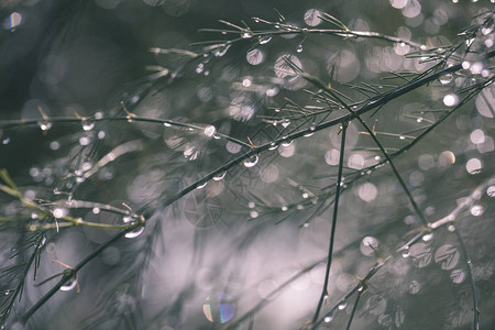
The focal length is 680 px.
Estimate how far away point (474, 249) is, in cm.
17.8
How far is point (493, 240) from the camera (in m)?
0.17
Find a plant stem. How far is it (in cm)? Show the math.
Location: (332, 229)
Edges: (315, 321), (345, 123)
Apparent span = sqrt((345 - 315)^2 + (321 - 123)^2) = 200 px
Actual span: about 3.6 cm
Distance from the camera = focal length * actual span / apparent span = 680 * 3.6 / 200 = 12.2 cm
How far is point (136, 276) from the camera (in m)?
0.19
